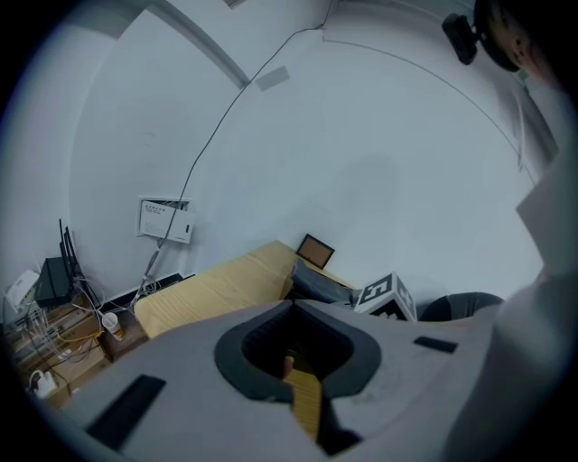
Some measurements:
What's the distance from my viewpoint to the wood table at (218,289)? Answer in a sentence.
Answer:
That's 270 mm.
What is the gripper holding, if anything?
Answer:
The gripper doesn't appear to be holding any clear object.
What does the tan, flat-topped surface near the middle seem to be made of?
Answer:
Light-coloured wood
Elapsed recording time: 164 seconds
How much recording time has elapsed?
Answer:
The elapsed recording time is 164 seconds.
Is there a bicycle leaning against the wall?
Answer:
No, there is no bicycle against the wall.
